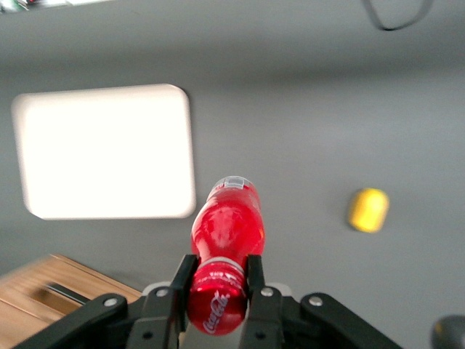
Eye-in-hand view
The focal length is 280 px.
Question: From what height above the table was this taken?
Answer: roughly 54.4 cm

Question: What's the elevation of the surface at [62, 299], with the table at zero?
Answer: roughly 10.6 cm

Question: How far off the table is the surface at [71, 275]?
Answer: roughly 4.1 cm

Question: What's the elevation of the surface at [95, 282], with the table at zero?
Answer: roughly 3.4 cm

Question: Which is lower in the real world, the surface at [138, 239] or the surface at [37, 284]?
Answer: the surface at [138, 239]

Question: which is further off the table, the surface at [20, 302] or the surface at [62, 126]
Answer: the surface at [20, 302]

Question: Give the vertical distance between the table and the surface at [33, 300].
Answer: roughly 12.8 cm

